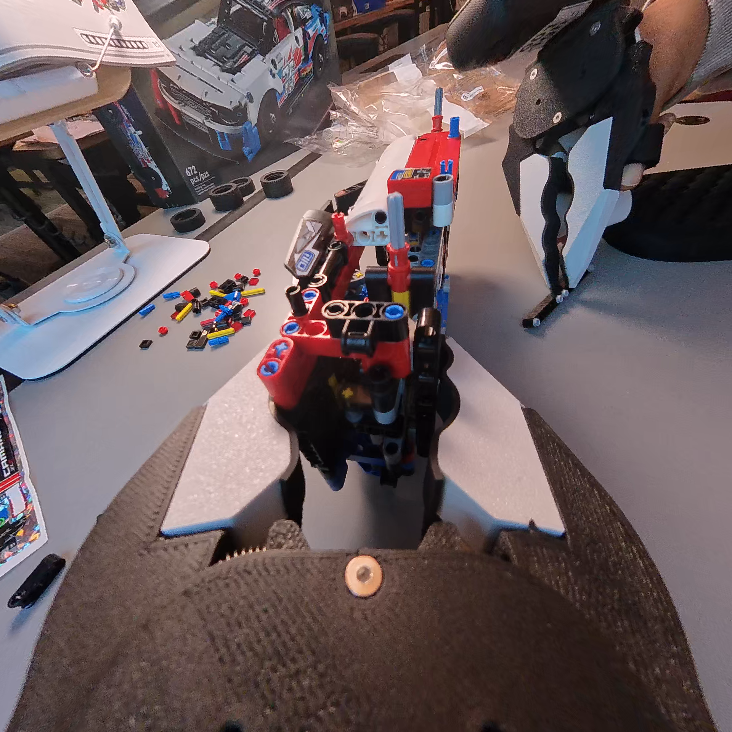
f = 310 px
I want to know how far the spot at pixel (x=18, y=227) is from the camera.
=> About 259.4 cm
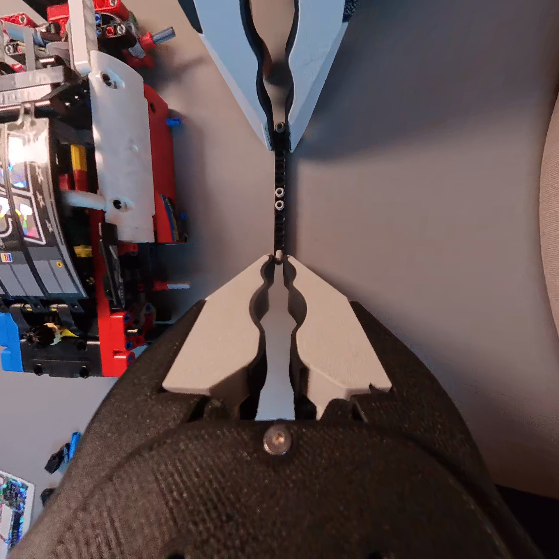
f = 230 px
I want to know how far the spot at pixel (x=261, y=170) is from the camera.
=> About 16.1 cm
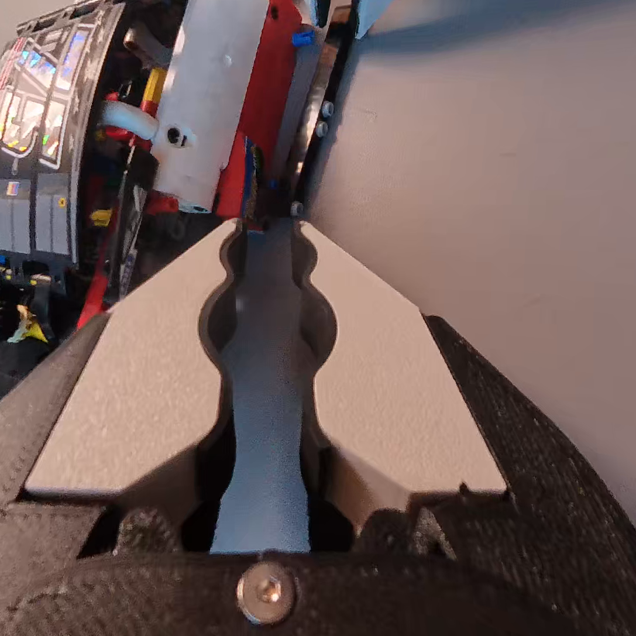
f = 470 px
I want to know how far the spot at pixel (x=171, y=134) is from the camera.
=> About 14.8 cm
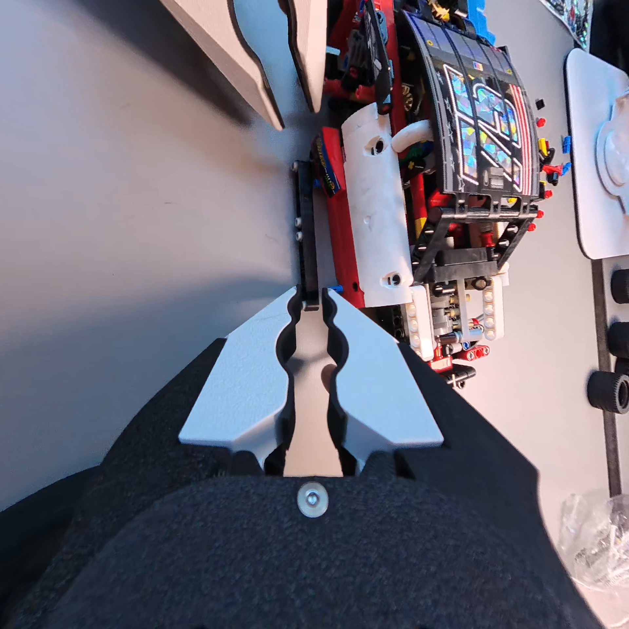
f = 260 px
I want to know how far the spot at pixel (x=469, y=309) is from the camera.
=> About 16.4 cm
